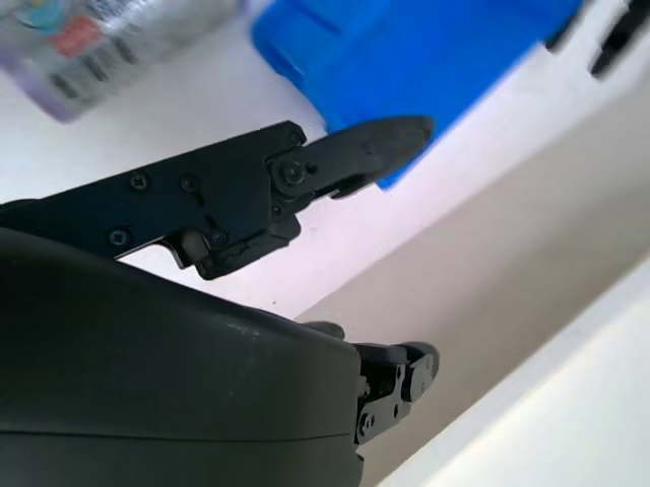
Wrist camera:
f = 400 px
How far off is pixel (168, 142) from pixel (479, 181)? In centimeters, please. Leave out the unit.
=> 52.8
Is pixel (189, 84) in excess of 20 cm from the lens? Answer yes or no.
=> Yes
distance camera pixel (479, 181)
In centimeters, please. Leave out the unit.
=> 67.1
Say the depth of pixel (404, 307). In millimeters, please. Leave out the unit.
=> 655
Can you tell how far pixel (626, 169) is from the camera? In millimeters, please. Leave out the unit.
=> 729
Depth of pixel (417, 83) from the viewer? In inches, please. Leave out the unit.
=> 14.4
